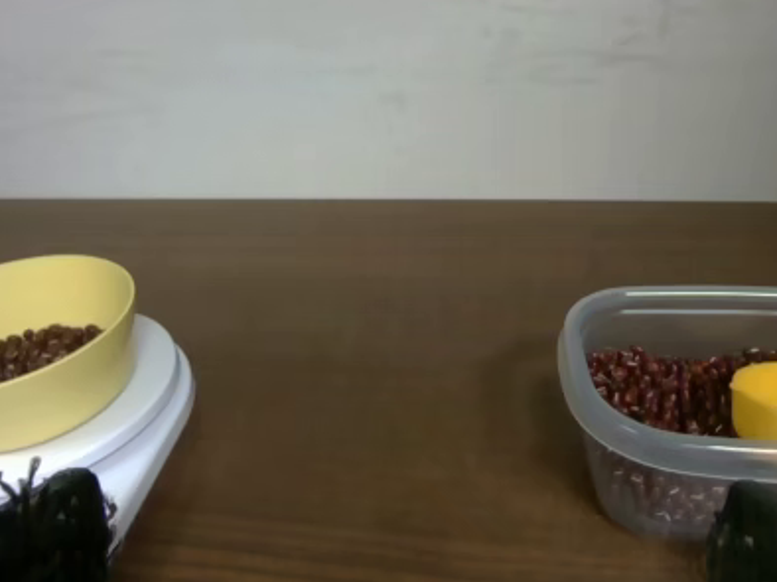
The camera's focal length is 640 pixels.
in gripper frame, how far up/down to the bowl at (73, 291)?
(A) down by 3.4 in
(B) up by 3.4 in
(A) down by 3.4 in
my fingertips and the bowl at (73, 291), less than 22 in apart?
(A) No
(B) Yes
(B) Yes
